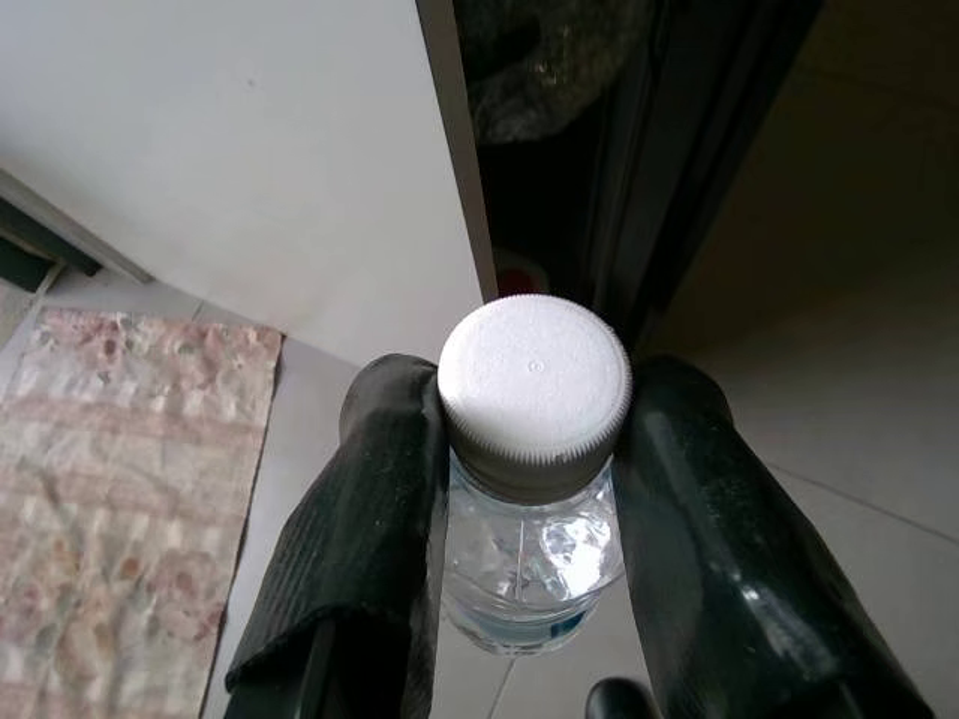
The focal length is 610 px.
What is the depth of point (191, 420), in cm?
83.8
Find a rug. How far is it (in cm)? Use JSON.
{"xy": [135, 415], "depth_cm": 84.8}
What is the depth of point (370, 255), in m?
0.387
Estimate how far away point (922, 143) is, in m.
0.879
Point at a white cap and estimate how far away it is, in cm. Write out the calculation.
Location: (534, 370)
Edges: (534, 295), (534, 502)
Apparent size = 502 − 295 = 207 px
Actual size ≈ 3.1 cm
Depth = focal length × actual size ÷ apparent size = 610 × 3.1 ÷ 207 = 9.1 cm
